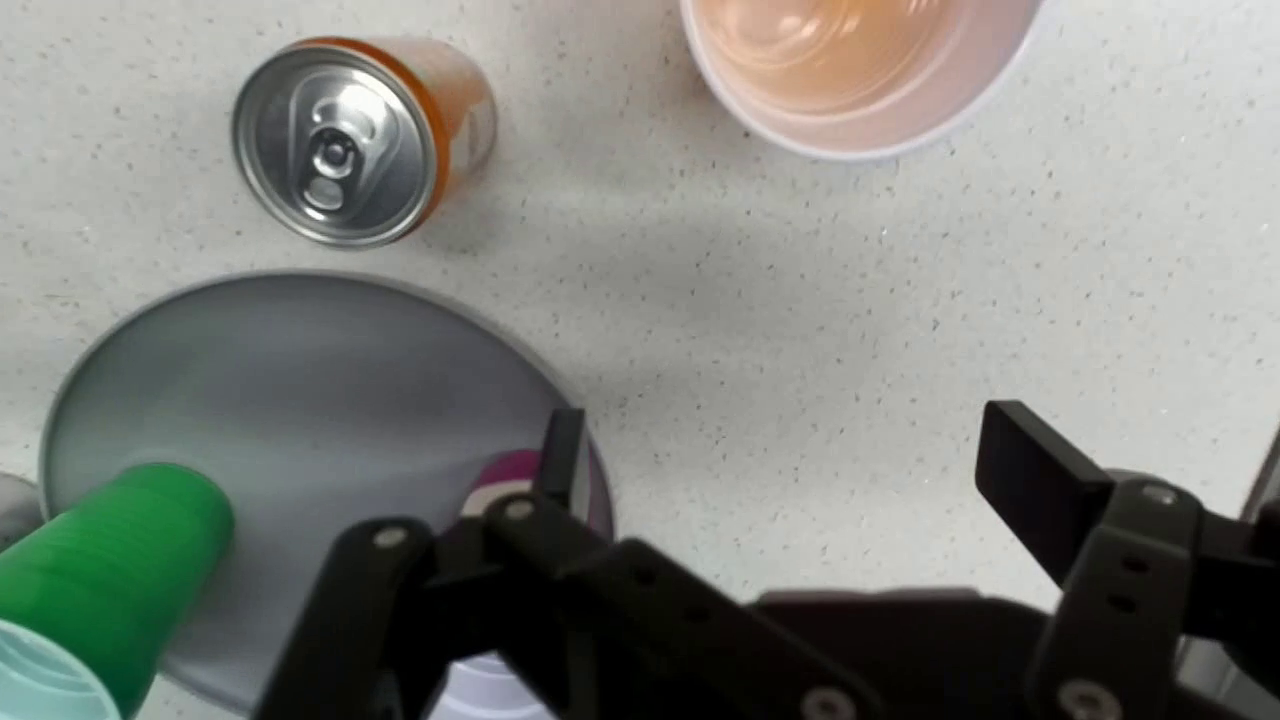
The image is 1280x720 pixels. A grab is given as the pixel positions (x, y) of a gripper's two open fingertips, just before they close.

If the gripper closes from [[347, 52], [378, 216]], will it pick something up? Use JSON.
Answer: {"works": false, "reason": "too_narrow"}

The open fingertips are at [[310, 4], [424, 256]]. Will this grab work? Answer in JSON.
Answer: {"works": true}

